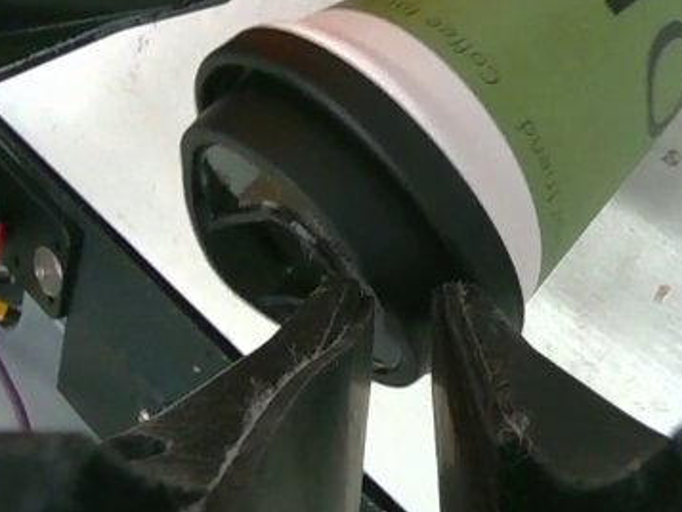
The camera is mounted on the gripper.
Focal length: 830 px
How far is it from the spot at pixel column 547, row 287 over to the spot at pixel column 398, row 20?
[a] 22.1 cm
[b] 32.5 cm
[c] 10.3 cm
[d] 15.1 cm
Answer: d
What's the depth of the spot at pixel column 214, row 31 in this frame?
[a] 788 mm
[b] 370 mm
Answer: b
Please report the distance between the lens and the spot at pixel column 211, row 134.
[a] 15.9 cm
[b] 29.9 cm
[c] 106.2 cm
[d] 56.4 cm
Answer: a
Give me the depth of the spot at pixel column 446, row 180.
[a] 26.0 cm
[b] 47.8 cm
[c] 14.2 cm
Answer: c
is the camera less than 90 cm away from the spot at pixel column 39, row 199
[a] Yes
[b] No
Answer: a
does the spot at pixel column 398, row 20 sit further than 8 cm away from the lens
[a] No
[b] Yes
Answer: b
